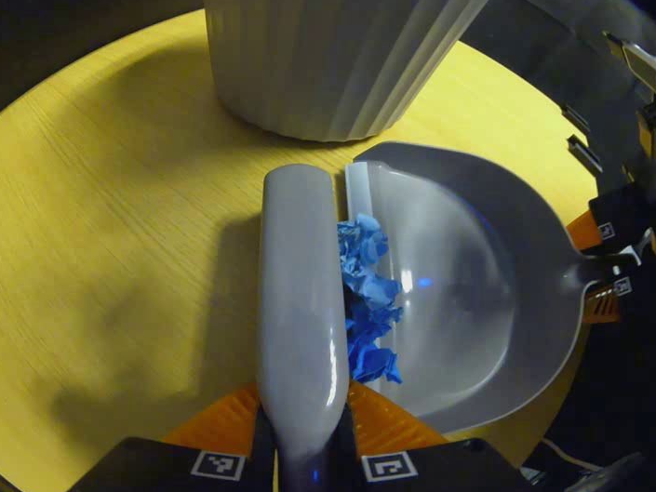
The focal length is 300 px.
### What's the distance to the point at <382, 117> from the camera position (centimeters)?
Somewhere near 19.9 centimeters.

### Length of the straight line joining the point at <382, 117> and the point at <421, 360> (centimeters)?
Around 19.9 centimeters, point to point.

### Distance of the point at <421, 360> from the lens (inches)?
I'd say 7.3 inches.

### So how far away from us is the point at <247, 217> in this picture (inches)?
The camera is 7.9 inches from the point at <247, 217>.

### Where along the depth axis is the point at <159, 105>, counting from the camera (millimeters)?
Close to 219 millimeters.

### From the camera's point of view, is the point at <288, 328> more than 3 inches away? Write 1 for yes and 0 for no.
1

